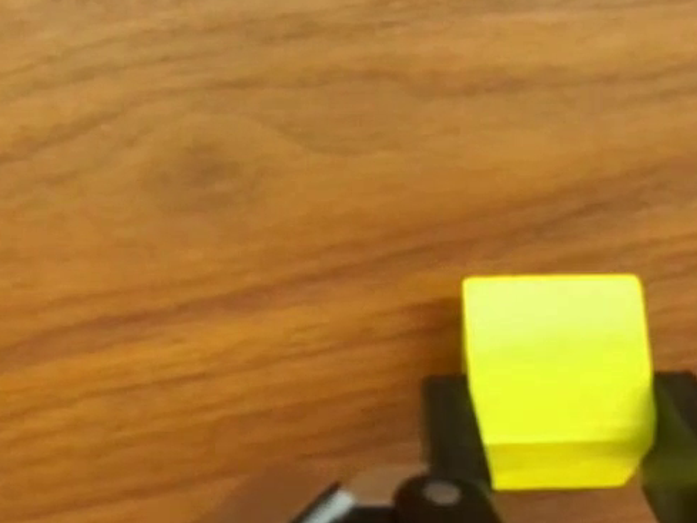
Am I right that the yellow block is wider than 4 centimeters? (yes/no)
no

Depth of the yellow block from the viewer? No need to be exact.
Estimated at 17 centimeters.

